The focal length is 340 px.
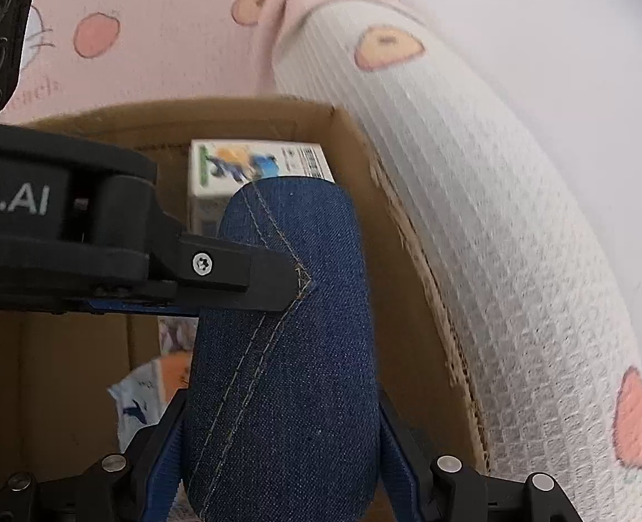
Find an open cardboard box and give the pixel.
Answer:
(408, 319)

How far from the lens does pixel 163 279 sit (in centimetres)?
6.8

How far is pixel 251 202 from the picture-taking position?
0.403 feet

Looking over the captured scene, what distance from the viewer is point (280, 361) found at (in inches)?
3.77

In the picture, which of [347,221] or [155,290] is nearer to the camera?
[155,290]

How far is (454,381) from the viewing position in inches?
5.34

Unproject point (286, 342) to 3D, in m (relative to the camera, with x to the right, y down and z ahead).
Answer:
(-0.010, 0.024, 0.098)

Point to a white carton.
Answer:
(260,164)

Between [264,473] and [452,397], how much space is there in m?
0.09

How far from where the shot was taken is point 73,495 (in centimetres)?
5.0

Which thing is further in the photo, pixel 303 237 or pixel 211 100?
pixel 211 100

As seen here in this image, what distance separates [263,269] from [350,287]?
33 millimetres

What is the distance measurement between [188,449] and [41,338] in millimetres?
181

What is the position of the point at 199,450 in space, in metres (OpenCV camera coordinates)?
(-0.035, 0.056, 0.086)

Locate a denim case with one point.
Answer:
(282,376)

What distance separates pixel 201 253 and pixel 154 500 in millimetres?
60

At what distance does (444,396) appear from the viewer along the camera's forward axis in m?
0.14

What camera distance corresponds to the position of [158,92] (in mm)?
364

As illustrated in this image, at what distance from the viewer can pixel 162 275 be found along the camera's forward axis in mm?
67

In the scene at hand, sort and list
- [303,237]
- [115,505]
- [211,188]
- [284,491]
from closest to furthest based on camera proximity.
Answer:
[115,505], [284,491], [303,237], [211,188]
